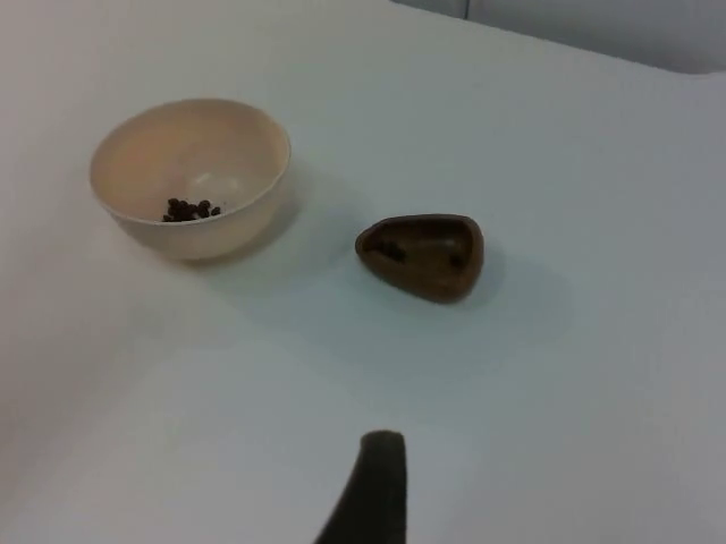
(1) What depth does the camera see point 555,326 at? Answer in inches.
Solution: about 18.9 in
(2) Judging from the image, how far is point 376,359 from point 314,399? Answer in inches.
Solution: about 2.0 in
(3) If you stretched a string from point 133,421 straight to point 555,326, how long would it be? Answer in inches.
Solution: about 11.3 in
